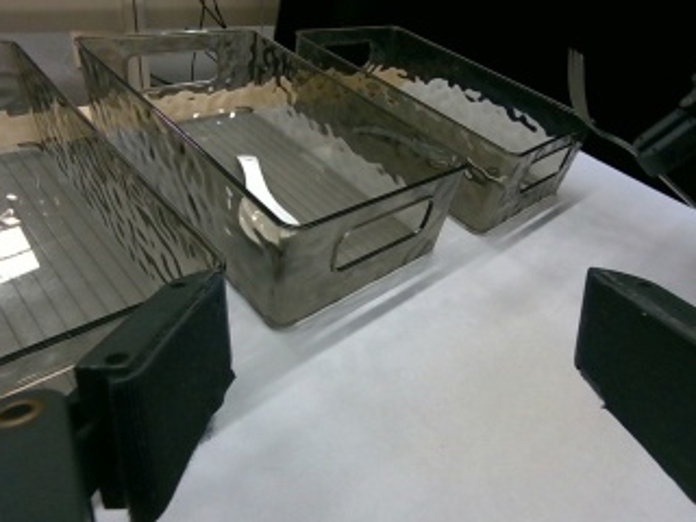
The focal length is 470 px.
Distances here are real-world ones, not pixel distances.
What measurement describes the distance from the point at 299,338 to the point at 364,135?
18.1 cm

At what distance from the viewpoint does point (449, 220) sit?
395mm

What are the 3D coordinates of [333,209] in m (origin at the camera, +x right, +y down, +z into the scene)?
(-0.011, -0.040, 0.374)

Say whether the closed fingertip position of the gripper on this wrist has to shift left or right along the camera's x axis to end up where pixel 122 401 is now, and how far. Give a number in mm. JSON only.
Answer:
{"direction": "left", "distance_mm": 43}

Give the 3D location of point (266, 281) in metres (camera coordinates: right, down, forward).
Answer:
(-0.044, 0.011, 0.258)

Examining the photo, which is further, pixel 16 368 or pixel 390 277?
pixel 390 277

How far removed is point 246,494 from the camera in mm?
204

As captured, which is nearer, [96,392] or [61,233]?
[96,392]

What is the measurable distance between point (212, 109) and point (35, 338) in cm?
28.0

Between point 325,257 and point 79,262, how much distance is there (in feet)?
0.487

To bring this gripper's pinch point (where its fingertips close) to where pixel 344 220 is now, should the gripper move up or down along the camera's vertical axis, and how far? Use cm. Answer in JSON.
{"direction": "up", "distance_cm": 2.8}

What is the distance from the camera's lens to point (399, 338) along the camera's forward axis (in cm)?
28.6

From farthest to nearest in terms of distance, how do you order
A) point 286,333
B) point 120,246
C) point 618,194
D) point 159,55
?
point 618,194 → point 159,55 → point 120,246 → point 286,333

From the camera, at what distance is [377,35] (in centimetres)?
53.7

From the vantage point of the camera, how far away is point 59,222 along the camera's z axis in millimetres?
305

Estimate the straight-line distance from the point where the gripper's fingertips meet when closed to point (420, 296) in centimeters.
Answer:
20.8

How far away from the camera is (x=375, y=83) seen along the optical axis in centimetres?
40.5

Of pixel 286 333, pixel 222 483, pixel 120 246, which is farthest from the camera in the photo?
pixel 120 246

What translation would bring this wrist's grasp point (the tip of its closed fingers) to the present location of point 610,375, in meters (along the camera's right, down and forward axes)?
(0.036, 0.014, -0.025)

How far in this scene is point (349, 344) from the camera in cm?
27.5

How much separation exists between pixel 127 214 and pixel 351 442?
0.173 metres

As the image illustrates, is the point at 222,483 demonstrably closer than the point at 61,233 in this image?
Yes

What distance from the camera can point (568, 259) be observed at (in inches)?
15.05

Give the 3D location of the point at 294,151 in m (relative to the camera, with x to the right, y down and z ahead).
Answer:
(-0.048, -0.100, 0.432)

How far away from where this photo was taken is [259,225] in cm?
23.9

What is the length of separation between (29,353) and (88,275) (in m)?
0.135

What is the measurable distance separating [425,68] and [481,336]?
0.361 m
